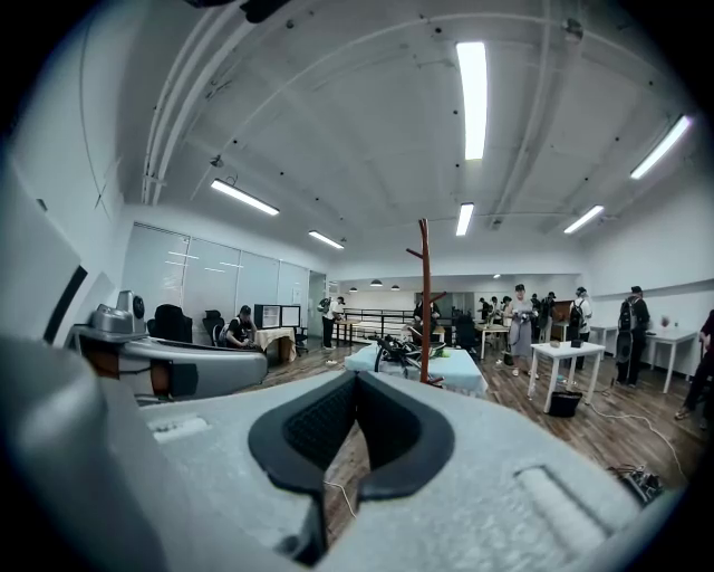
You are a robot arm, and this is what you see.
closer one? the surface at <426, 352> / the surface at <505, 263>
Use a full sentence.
Comparing the surface at <426, 352> with the surface at <505, 263>, the nearer to the camera is the surface at <426, 352>.

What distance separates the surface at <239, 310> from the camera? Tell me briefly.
The depth of the surface at <239, 310> is 308 cm.

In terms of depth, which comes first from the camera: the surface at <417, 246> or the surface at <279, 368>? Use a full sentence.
Of the surface at <417, 246> and the surface at <279, 368>, the lower depth value goes to the surface at <279, 368>.

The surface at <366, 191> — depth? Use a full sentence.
The camera is separated from the surface at <366, 191> by 332 cm.

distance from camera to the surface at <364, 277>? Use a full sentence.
The surface at <364, 277> has a depth from the camera of 533 cm.

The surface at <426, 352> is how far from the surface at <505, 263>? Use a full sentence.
The Euclidean distance from the surface at <505, 263> to the surface at <426, 352> measures 471 cm.

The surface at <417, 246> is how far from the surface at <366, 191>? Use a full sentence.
The straight-line distance between the surface at <366, 191> and the surface at <417, 246> is 222 cm.

